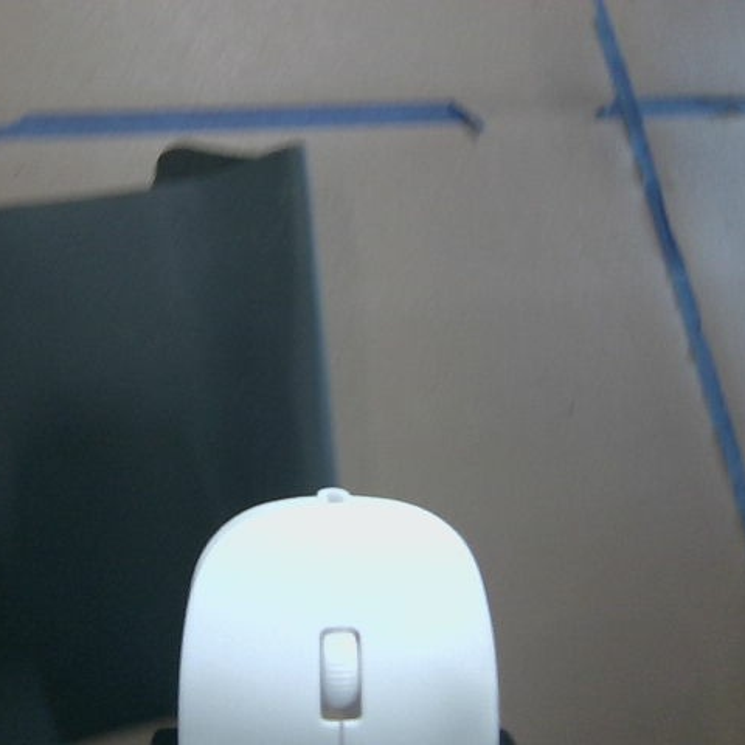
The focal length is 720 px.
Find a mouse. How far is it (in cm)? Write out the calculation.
Pixel: (336, 623)
Edge pixels: (187, 616), (489, 616)
Size in the image = 489 - 187 = 302 px
True size ≈ 5.3 cm
Depth = focal length · true size / size in the image = 720 · 5.3 / 302 = 12.6 cm
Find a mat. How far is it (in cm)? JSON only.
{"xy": [95, 466], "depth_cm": 21.8}
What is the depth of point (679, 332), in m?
0.291
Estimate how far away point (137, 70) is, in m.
0.267
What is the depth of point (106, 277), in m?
0.240
